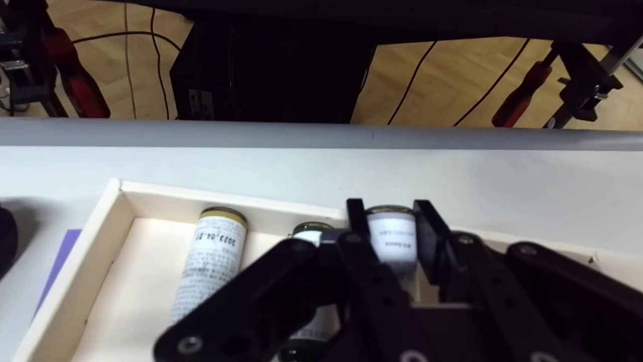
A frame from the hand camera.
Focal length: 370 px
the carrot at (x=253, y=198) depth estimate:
carrot not visible
small white-labelled bottle pixel:
(x=394, y=241)
